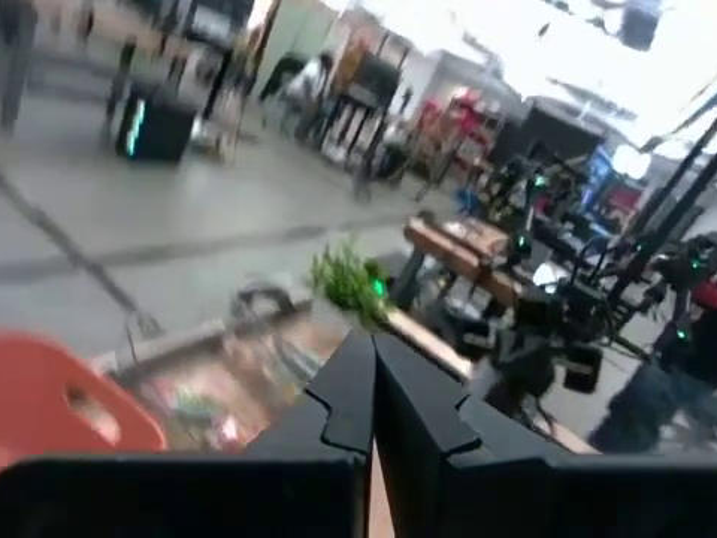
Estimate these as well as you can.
**Question:** In the actual world, the spot at pixel column 635, row 97 is how far from the spot at pixel column 643, row 93? Answer in a sentence.
**Answer:** A string stretched from the spot at pixel column 635, row 97 to the spot at pixel column 643, row 93 would measure 0.07m.

**Question:** If I'm looking through this camera, how far away is the spot at pixel column 268, row 407? Answer in a sentence.
**Answer:** Relative to the camera, the spot at pixel column 268, row 407 sits at a depth of 0.62m.

**Question:** Report the depth value at the spot at pixel column 643, row 93. Answer in a sentence.
**Answer:** Relative to the camera, the spot at pixel column 643, row 93 sits at a depth of 4.66m.

**Question:** Measure the straight-line distance from the spot at pixel column 387, row 437 to the spot at pixel column 200, row 88. Answer in a sentence.
**Answer:** Measured point to point, the spot at pixel column 387, row 437 and the spot at pixel column 200, row 88 are 4.80m apart.

**Question:** Which sits further from the lens, the spot at pixel column 635, row 97 or the spot at pixel column 387, row 437? Answer in a sentence.
**Answer:** Of the spot at pixel column 387, row 437 and the spot at pixel column 635, row 97, the more distant from the viewpoint is the spot at pixel column 635, row 97.

**Question:** Work out how far the spot at pixel column 268, row 407 is from the spot at pixel column 557, row 29. Answer in a sentence.
**Answer:** A straight line from the spot at pixel column 268, row 407 to the spot at pixel column 557, row 29 would be 5.36m long.

**Question:** Where along the depth axis is the spot at pixel column 459, row 434, counting from the camera? Answer in a sentence.
**Answer:** The spot at pixel column 459, row 434 lies at roughly 0.06m from the camera.

